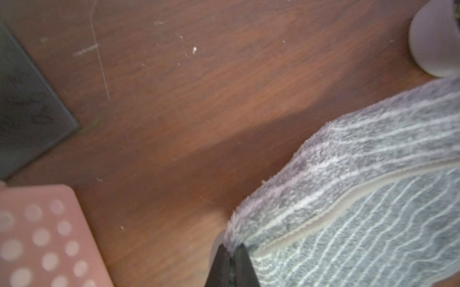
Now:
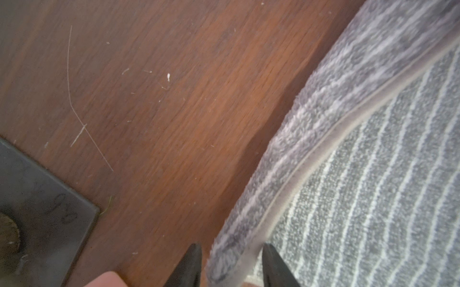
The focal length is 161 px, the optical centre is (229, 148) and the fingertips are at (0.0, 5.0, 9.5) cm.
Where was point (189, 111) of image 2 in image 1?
[201, 85]
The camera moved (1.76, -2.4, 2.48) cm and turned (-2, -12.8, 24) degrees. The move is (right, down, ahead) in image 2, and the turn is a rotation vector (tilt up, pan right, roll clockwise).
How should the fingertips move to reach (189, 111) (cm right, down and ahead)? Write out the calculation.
Same point in image 1: (201, 85)
Lens distortion: small, but non-square pixels can throw off triangulation
Depth by eye ≈ 13.3 cm
Right of the camera ≈ -3.3 cm
Down from the camera ≈ -2.9 cm
From the fingertips = (right, down, depth) - fingertips = (-3.3, -2.9, 13.3) - (0.0, 5.0, 9.5) = (-3.3, -7.9, 3.8) cm
Between the fingers? no
